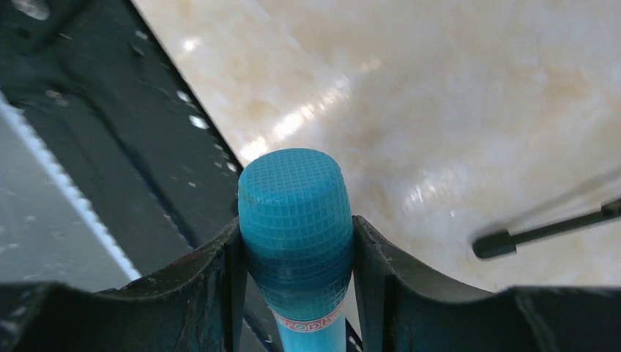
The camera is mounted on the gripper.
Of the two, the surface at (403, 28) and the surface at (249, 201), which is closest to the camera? the surface at (249, 201)
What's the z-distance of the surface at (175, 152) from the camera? 8.4 in
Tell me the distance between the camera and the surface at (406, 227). 7.8 in
